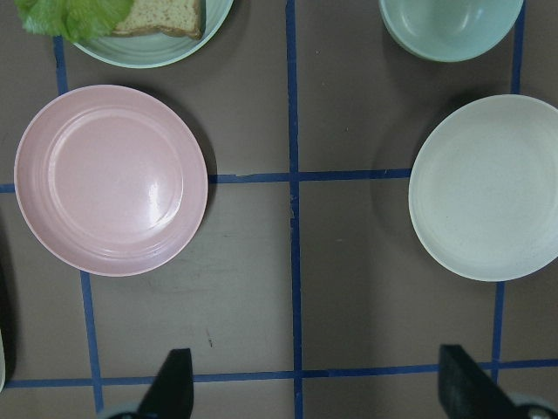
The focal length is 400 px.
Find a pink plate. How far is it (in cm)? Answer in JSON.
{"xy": [111, 174], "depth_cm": 44.1}
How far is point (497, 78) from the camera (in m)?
0.44
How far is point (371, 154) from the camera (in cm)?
44.8
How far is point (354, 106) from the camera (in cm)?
43.9
